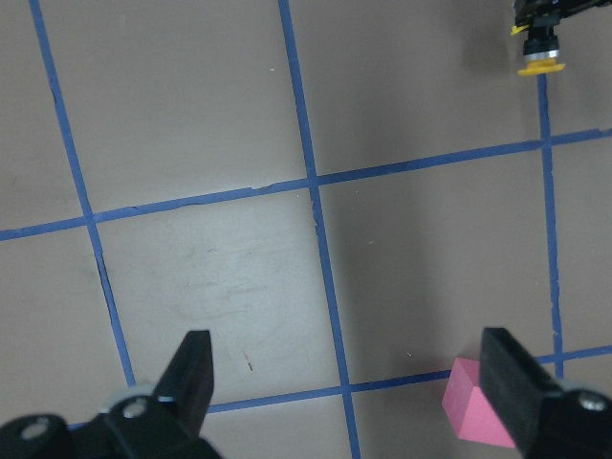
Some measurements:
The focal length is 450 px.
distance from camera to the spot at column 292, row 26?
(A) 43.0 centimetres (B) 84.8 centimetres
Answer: A
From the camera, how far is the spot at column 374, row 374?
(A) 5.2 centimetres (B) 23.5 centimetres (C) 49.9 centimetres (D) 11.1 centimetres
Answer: C
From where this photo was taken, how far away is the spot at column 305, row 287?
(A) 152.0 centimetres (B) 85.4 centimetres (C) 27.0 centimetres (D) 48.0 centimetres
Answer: D
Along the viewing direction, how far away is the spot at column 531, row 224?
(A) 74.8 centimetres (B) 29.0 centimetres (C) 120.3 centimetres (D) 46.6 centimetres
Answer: D
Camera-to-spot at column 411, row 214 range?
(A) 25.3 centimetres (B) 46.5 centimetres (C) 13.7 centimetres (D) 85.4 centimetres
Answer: B
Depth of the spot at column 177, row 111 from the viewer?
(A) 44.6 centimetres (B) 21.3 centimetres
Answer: A
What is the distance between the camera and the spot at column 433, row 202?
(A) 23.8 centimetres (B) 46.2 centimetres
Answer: B
